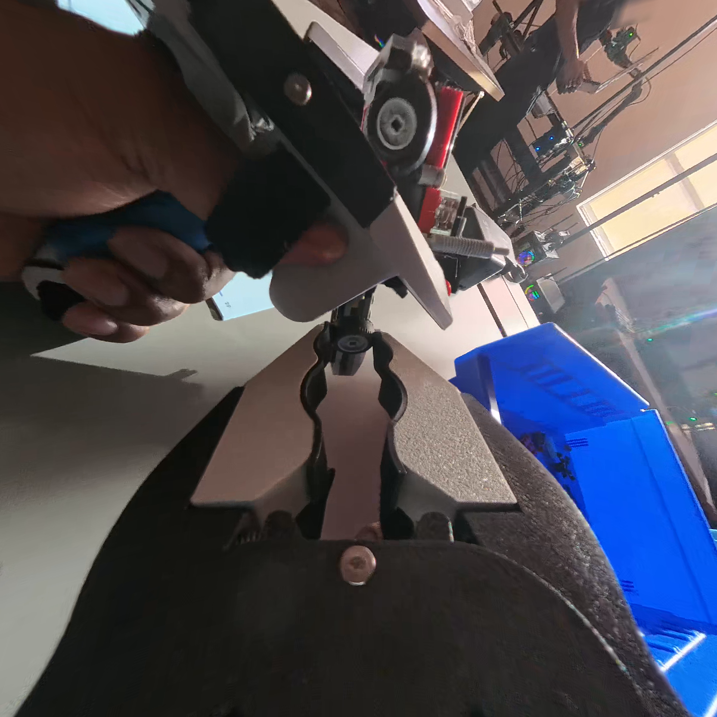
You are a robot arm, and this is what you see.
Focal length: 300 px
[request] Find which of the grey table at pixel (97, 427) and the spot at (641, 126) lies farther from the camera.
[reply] spot at (641, 126)
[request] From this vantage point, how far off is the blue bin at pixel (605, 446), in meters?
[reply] 0.383
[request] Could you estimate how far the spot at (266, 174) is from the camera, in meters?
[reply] 0.084
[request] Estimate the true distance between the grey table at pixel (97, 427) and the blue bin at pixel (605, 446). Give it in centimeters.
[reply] 50.2
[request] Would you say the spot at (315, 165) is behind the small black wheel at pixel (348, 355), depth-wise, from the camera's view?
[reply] no
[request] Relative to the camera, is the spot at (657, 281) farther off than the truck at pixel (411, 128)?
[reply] yes
